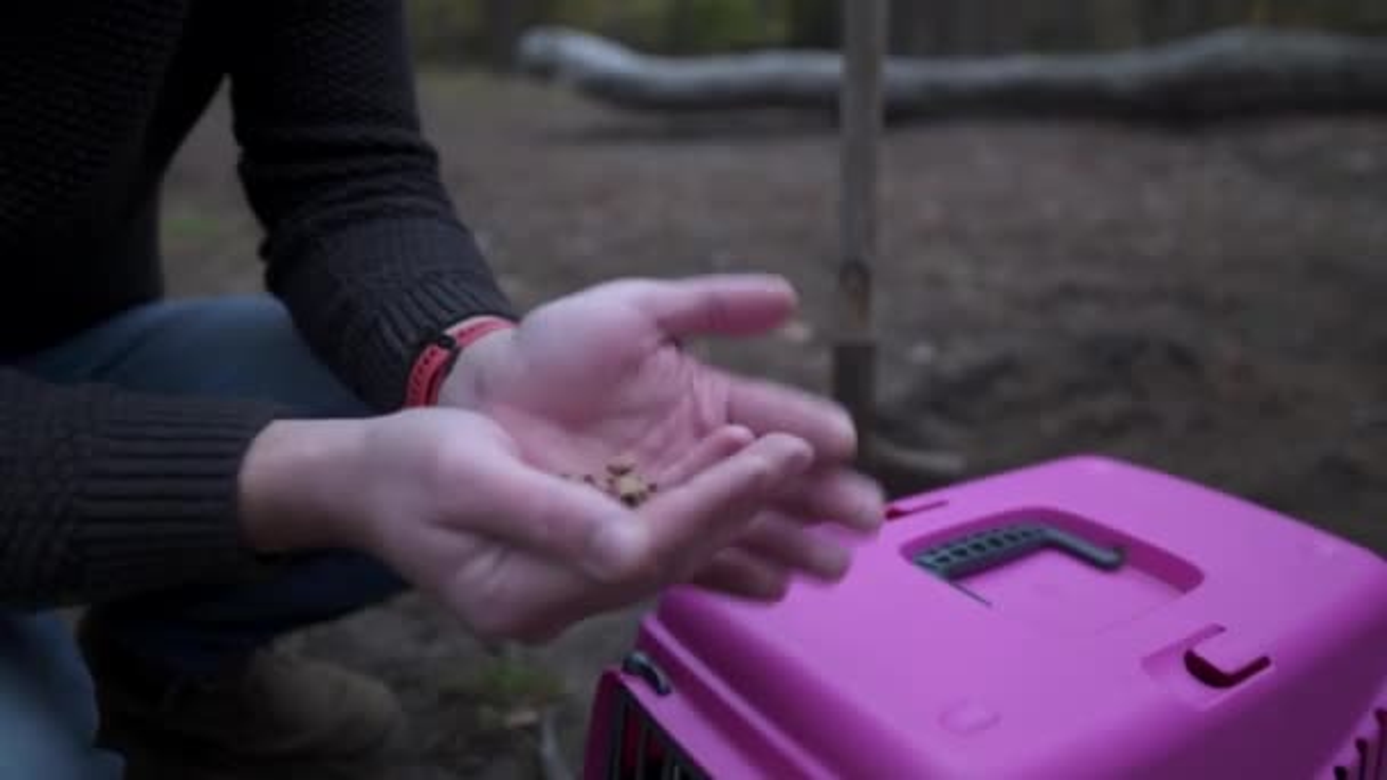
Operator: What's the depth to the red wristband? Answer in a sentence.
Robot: Its depth is about 79.9 cm.
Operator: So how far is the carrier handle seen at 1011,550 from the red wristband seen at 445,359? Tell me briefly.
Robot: 27.3 cm
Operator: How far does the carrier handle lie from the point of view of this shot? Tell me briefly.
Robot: 84.5 cm.
